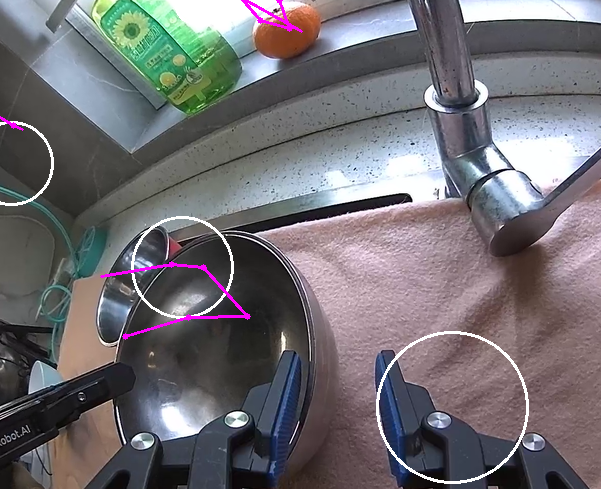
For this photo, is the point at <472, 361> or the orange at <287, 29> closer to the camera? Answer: point at <472, 361>
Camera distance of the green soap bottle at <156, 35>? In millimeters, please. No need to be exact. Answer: 256
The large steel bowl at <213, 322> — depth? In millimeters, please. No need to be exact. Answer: 186
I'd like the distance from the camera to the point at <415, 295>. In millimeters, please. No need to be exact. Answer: 171
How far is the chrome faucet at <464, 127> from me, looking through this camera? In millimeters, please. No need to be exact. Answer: 146
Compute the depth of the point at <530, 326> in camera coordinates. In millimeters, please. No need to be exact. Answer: 127
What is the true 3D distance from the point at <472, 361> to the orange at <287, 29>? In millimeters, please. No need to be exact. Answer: 320
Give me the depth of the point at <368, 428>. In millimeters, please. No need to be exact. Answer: 147
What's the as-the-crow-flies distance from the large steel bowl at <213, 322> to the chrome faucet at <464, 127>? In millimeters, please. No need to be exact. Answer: 183
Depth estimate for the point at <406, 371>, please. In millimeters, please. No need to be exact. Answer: 153
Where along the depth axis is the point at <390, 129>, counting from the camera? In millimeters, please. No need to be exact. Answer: 300
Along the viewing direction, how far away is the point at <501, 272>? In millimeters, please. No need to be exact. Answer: 149
